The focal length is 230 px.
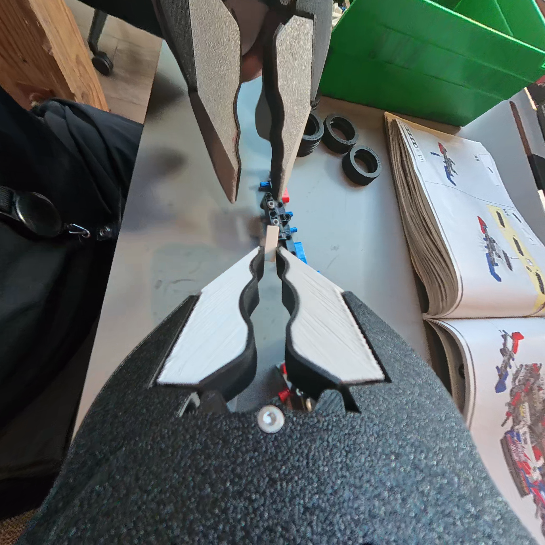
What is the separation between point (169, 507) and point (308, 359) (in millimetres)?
44

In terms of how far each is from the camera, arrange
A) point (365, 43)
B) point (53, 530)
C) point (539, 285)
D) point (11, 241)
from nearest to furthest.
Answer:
point (53, 530) < point (11, 241) < point (365, 43) < point (539, 285)

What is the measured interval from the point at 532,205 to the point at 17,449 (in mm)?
693

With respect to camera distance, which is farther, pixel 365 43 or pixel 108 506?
pixel 365 43

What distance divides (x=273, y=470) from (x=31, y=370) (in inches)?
8.15

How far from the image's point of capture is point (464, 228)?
0.238m

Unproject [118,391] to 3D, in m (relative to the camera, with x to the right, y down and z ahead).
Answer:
(-0.041, 0.032, 0.060)

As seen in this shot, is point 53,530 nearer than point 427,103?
Yes

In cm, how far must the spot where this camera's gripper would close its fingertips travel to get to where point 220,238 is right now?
6.1

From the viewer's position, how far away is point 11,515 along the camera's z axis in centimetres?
25.0

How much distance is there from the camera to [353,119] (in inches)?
11.16

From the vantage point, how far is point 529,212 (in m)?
0.351

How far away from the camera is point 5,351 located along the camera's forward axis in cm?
13.6

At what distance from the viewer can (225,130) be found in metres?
0.134

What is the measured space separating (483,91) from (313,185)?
269mm

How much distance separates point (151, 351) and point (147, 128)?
0.208m

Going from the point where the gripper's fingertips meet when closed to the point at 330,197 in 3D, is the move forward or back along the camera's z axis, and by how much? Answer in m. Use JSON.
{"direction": "forward", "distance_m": 0.087}

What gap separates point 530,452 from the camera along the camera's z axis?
227 millimetres

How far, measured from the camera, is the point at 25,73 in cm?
60.1

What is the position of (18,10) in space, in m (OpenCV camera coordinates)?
(-0.548, -0.566, 0.493)

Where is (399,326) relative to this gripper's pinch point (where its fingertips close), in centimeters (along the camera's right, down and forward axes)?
(12.6, 6.8, 7.2)

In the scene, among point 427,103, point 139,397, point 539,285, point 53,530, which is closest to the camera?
point 53,530

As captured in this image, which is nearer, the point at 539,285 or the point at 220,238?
the point at 220,238

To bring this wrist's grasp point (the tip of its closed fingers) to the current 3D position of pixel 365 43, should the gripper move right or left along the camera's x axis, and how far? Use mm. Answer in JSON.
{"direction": "right", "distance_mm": 90}

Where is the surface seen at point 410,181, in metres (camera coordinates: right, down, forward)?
(0.154, -0.102, 0.255)

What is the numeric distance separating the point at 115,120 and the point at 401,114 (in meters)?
0.406

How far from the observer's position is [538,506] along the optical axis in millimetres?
218
